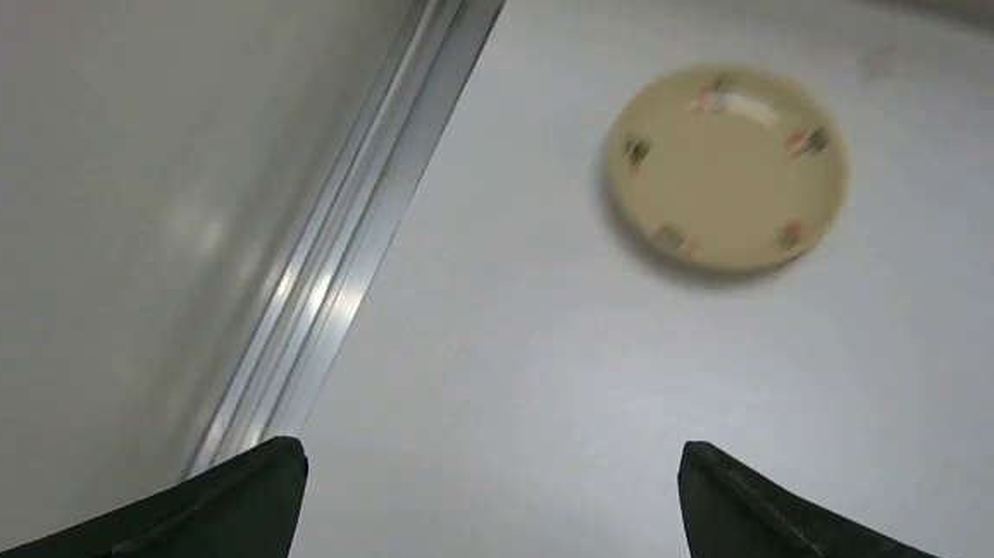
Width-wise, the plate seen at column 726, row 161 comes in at 15.6 cm.
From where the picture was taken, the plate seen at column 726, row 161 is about 44.7 cm away.
